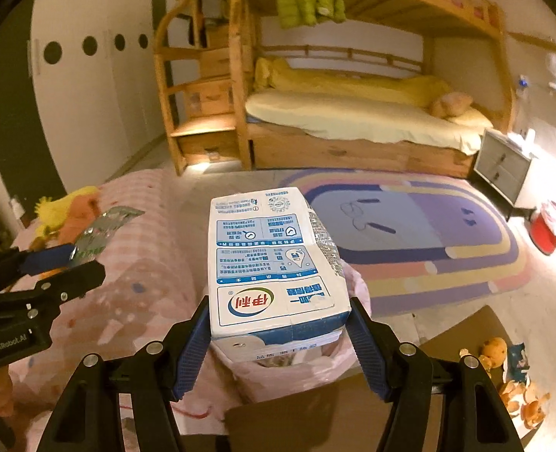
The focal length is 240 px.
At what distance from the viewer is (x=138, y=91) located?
1593 millimetres

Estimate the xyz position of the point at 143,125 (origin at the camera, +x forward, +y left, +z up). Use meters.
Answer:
(1.779, 1.219, 0.939)

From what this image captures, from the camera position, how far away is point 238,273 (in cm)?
11.5

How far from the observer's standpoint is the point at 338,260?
0.410 feet

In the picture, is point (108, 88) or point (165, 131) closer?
point (108, 88)

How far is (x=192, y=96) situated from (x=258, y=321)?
168.9 cm

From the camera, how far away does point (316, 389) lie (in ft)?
0.757

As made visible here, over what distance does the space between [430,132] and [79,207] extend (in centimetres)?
155.1

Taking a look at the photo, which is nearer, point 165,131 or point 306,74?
point 306,74

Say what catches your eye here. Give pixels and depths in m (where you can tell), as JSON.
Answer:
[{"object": "brown board", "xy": [355, 404], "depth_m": 0.207}, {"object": "pink bag-lined bin", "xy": [339, 364], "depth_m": 0.265}, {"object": "wrapper", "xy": [517, 360]}, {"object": "red bin", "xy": [547, 230]}]

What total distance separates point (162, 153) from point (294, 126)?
1230 mm

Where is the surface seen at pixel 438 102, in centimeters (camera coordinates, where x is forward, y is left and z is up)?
(137.4, -125.6, 100.6)

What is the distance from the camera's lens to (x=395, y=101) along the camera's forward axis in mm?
1762

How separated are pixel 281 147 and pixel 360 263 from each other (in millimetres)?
784

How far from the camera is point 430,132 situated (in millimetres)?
1109

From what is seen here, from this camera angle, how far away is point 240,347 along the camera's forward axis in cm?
9.8

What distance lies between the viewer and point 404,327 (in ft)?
1.844

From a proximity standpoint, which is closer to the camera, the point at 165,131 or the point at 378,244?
the point at 378,244
